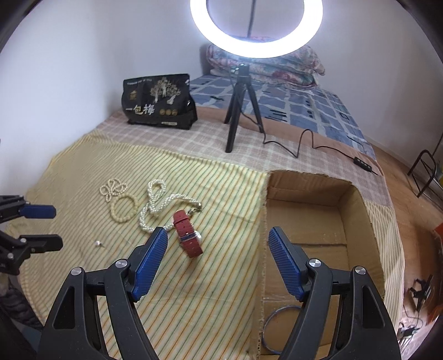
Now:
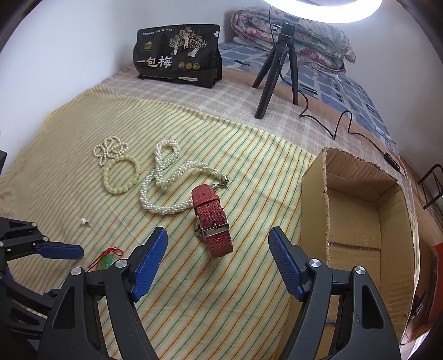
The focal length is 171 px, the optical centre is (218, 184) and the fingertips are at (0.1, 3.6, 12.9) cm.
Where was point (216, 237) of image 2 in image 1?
[189, 242]
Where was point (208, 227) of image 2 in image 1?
[183, 235]
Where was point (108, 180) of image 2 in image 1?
[114, 212]
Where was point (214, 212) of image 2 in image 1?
[186, 226]
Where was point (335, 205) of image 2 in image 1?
[294, 213]
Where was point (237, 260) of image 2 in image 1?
[211, 261]
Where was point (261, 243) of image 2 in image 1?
[228, 247]
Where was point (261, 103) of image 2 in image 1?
[229, 139]
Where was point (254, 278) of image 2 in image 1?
[223, 273]
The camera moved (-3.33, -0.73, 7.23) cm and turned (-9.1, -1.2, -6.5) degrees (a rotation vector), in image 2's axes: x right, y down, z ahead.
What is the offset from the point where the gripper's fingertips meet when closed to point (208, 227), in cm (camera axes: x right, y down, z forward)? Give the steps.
Same point in image 1: (183, 235)
Lens distortion: too large to triangulate
Estimated depth ≈ 11.9 cm
Right of the camera = (x - centre x) × depth / focal length = (208 - 218) × 11.9 / 171 = -0.7 cm
Down from the camera = (y - centre y) × depth / focal length = (227 - 184) × 11.9 / 171 = 3.0 cm
Offset = (right, down, depth) - fingertips = (-0.7, 3.0, 11.9) - (0.1, 3.6, 12.9) = (-0.8, -0.6, -1.0) cm
Between the fingers? yes
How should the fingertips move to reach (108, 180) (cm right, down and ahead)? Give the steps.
Same point in image 1: (114, 212)
Lens distortion: too large to triangulate
Estimated depth ≈ 19.0 cm
Right of the camera ≈ -14.4 cm
Down from the camera ≈ -0.5 cm
Offset = (right, down, depth) - fingertips = (-14.4, -0.5, 19.0) - (0.1, 3.6, 12.9) = (-14.5, -4.1, 6.1) cm
Between the fingers? no
